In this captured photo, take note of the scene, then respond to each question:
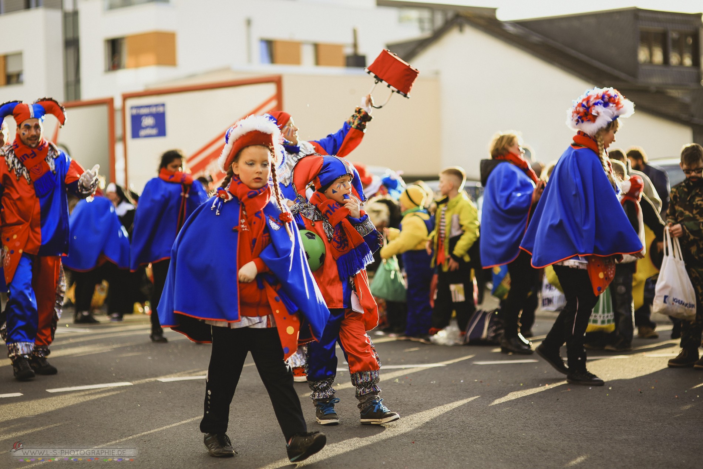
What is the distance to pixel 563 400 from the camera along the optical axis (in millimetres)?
6211

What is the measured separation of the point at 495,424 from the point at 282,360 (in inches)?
62.3

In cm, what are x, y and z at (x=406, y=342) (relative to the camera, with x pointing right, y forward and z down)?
(61, 973, 119)

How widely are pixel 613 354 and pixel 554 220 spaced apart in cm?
217

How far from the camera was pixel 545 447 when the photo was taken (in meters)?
4.91

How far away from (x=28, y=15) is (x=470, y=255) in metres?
37.4

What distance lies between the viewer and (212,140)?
49.9 feet

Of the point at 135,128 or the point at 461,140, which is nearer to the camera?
the point at 135,128

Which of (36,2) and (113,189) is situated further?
(36,2)

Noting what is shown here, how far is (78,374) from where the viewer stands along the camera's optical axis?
758 cm

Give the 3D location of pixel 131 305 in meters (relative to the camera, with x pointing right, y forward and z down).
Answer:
(-3.29, 13.18, 1.06)

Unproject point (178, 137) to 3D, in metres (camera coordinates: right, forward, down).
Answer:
(-3.09, 15.73, -1.73)

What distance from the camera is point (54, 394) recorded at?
6633 mm

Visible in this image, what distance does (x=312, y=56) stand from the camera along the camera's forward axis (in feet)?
135

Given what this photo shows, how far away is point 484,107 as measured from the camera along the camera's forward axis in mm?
27266

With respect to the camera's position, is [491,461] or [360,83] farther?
[360,83]

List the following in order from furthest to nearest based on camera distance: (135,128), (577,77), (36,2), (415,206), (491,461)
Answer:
(36,2) > (577,77) > (135,128) > (415,206) > (491,461)

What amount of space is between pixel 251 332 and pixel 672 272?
172 inches

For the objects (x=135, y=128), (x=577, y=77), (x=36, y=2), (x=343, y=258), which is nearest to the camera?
(x=343, y=258)

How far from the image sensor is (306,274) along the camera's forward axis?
15.6 feet

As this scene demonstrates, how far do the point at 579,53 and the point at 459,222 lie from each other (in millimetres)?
20695

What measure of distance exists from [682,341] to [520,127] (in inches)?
762

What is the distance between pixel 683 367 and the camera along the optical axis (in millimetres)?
7461
